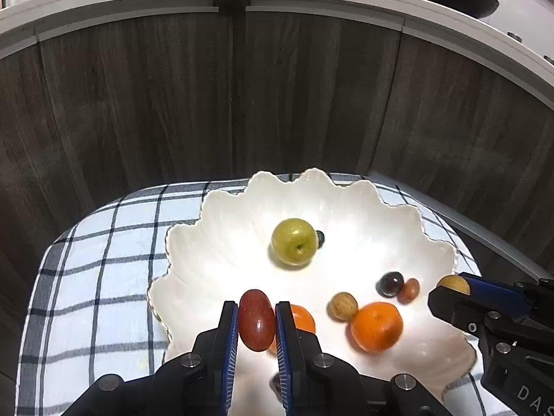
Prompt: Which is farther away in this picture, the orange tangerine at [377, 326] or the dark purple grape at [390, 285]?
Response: The dark purple grape.

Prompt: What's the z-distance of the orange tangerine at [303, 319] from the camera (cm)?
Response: 21 centimeters.

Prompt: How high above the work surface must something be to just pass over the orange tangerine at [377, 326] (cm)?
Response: 5 centimeters.

